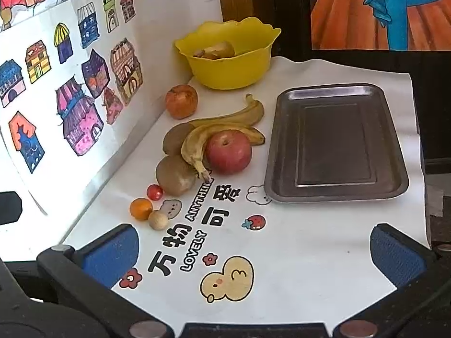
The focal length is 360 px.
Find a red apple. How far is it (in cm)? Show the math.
Location: (229, 151)
Edge pixels: (205, 154), (251, 151)
Size in pixels = sqrt((251 - 205)^2 + (154 - 151)^2) = 46 px
True size: about 6.7 cm
Depth = focal length * true size / size in pixels = 360 * 6.7 / 46 = 52.4 cm
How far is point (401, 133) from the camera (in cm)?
57.5
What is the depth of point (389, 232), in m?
0.113
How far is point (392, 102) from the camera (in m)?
0.653
